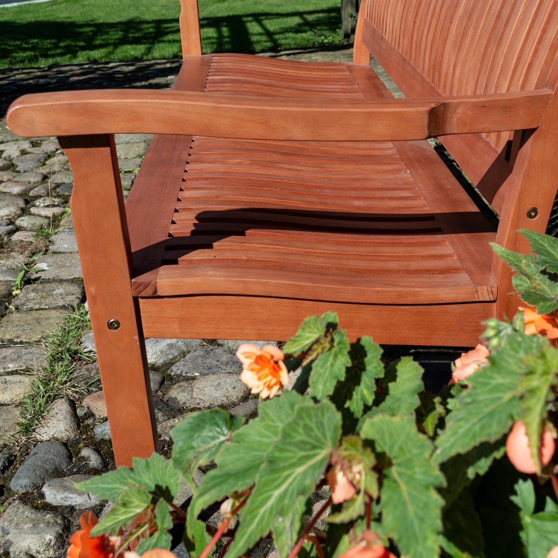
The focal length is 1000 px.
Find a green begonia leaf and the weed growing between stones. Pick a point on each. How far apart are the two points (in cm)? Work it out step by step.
Green begonia leaf: at (244, 455), depth: about 86.4 cm
Weed growing between stones: at (55, 371), depth: about 166.5 cm
Difference in the image plane: about 34.1 cm
Depth difference = 166.5 - 86.4 = 80.1 cm
Distance = sqrt(difference in the image plane^2 + depth difference^2) = sqrt(34.1^2 + 80.1^2) = 87.1 cm
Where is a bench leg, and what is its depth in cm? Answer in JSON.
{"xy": [113, 293], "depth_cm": 119.9}
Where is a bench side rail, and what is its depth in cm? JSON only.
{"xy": [273, 116], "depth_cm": 111.4}
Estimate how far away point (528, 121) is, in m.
1.129
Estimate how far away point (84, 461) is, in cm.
146.5
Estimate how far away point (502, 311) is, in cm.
120.5
